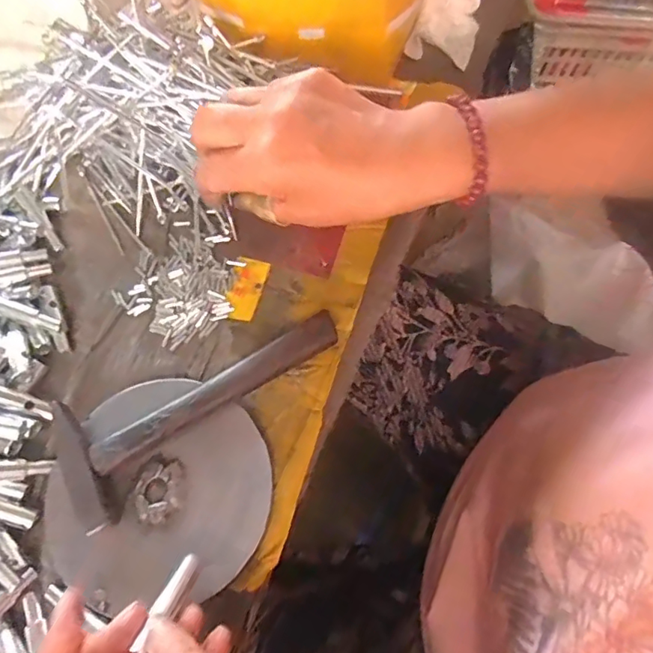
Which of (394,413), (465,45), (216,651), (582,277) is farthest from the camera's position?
(582,277)

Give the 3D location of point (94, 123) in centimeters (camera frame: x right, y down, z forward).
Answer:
(-16.1, -14.1, 35.2)

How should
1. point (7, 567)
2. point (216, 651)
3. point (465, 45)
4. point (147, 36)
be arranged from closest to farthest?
point (216, 651) < point (7, 567) < point (147, 36) < point (465, 45)

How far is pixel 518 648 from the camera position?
0.284 meters

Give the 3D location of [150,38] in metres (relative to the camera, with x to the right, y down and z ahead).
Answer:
(-0.122, -0.199, 0.350)

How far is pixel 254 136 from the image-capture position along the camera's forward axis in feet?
0.920

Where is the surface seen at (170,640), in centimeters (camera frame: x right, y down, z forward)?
(-6.6, 13.4, 21.5)

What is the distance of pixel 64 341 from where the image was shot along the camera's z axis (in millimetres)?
332

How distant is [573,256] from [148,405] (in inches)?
25.95

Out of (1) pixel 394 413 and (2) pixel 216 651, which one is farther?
(1) pixel 394 413

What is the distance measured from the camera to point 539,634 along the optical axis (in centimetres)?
27.1

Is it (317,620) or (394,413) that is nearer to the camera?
(317,620)

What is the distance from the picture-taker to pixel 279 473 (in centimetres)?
30.0

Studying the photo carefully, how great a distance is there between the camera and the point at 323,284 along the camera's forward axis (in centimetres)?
34.2

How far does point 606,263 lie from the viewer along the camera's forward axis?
0.743 m

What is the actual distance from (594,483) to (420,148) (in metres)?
0.206

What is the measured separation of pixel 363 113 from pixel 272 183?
6.6cm

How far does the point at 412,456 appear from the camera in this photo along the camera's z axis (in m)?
0.497

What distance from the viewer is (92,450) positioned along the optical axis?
0.944 feet

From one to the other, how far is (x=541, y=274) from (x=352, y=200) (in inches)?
19.91

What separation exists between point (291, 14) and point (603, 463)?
34.9 centimetres

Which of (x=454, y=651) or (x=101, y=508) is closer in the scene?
(x=101, y=508)

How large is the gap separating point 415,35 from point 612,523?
1.213 feet
